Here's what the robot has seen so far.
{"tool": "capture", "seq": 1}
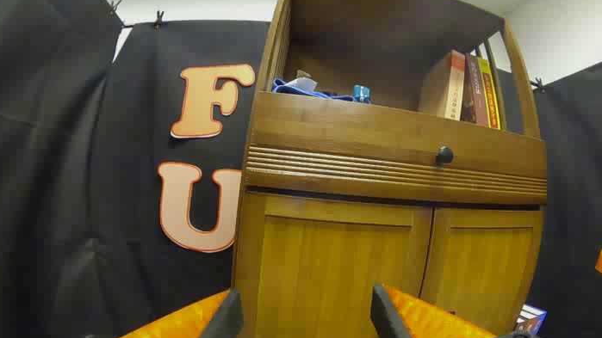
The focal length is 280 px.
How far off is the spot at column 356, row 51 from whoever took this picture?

823 mm

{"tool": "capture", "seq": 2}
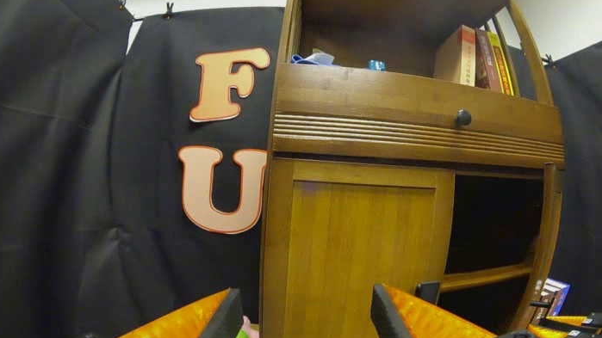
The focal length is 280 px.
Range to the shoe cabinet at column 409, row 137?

372 mm

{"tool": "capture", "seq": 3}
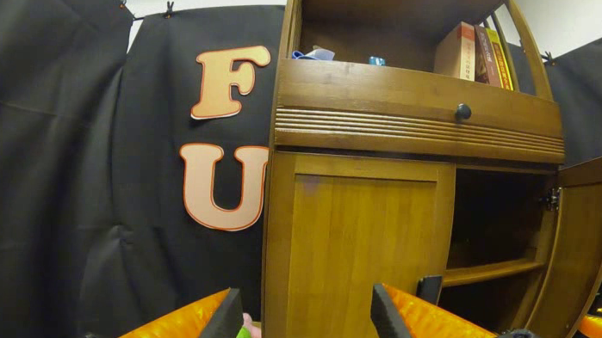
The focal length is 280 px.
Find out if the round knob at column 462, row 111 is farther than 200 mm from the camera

Yes

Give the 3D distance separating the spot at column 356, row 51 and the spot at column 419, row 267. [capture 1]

766 mm

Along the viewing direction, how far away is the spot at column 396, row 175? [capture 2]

371 mm

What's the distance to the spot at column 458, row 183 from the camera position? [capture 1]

377 mm

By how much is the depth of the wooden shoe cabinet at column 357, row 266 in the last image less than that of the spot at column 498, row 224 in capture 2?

192 mm

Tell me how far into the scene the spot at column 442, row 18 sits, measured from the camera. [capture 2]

676 mm

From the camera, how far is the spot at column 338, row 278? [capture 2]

364 mm

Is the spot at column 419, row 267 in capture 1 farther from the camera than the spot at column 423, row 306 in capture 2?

Yes

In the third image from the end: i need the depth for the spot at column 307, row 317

346 mm

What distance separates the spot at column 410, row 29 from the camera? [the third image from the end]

686 mm

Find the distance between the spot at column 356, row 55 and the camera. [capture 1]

816 mm

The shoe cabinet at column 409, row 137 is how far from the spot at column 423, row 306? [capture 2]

308 mm

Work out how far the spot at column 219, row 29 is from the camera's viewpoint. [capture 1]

969 mm

